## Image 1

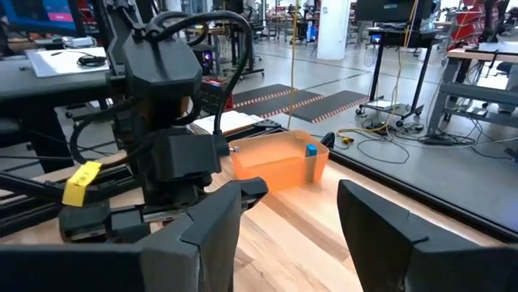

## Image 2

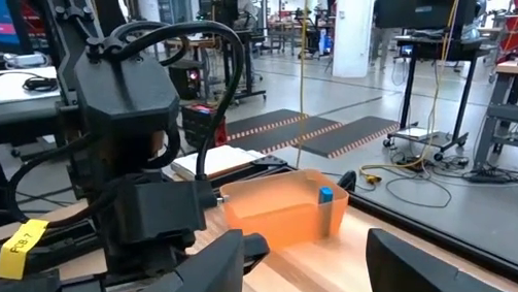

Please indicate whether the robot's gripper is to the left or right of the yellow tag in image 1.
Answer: Right
